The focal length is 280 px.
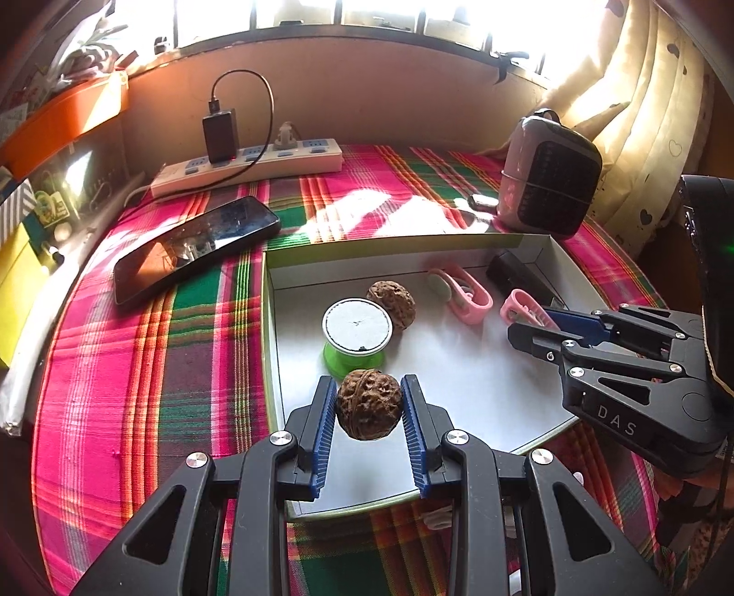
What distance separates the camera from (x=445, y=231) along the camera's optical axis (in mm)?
256

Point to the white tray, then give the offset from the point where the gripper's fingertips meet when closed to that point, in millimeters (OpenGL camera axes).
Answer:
[459,376], offset (55, -4, -29)

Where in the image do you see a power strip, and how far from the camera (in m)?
(269,167), 0.296 m

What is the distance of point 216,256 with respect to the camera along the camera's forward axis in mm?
202

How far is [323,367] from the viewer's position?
0.155 metres

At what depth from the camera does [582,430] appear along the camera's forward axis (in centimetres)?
13.7

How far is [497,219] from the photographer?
0.285m

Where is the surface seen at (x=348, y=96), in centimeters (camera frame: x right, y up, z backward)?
(-3.1, 36.0, -37.2)

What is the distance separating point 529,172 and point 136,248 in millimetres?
399

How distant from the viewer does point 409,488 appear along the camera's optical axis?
0.117 meters

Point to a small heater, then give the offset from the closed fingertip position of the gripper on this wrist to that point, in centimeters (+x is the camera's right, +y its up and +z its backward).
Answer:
(548, 179), offset (18.2, 16.7, -8.6)

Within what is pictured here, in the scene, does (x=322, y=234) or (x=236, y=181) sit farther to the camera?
(x=236, y=181)

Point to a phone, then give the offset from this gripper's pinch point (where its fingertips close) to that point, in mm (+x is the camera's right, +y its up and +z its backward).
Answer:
(195, 245), offset (-143, 90, -70)

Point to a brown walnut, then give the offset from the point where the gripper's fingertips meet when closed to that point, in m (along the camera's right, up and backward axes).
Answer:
(369,405), offset (0.001, -0.001, 0.027)

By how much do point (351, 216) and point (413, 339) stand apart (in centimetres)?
14.0

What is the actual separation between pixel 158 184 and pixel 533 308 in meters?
0.418

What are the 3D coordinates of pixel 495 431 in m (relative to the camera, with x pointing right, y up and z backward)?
(0.072, -0.068, -0.138)

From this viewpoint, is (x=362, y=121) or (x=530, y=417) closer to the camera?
(x=530, y=417)

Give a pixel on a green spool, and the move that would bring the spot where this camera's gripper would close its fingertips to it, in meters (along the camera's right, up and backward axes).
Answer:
[357, 335], offset (-0.004, 0.024, -0.002)

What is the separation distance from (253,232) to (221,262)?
3.6 cm

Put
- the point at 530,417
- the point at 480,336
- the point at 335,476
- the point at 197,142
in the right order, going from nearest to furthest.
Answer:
1. the point at 335,476
2. the point at 530,417
3. the point at 480,336
4. the point at 197,142

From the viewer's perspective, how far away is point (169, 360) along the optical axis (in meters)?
0.147

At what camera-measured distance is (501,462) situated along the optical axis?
6.9 centimetres
